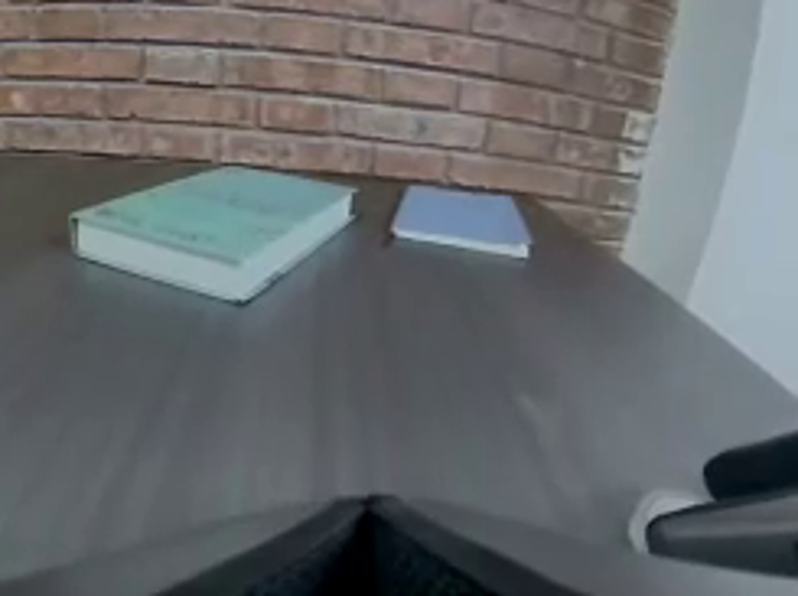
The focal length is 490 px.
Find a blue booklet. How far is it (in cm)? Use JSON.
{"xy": [460, 216], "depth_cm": 57.2}
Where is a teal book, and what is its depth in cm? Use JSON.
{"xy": [216, 223], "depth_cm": 39.0}
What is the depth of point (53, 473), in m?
0.178
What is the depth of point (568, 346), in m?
0.329
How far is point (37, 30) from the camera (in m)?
0.633
